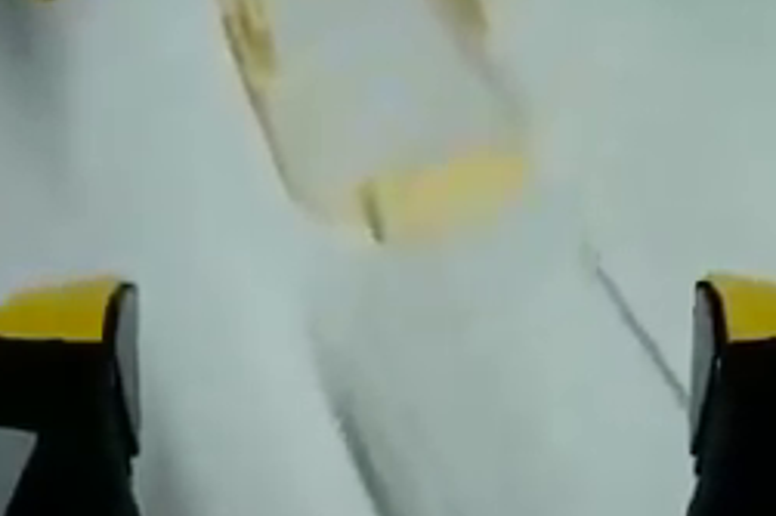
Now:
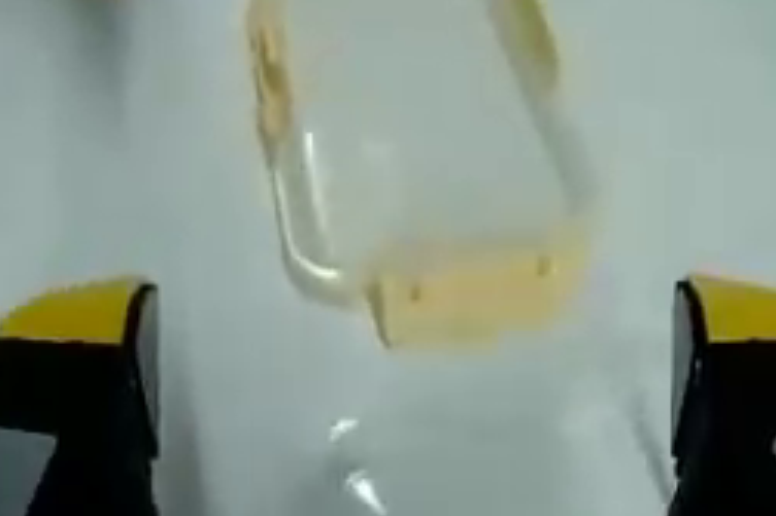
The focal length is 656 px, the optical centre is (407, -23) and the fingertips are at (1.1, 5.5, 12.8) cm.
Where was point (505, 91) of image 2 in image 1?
[450, 53]
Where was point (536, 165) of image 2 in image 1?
[484, 109]
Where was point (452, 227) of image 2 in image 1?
[420, 161]
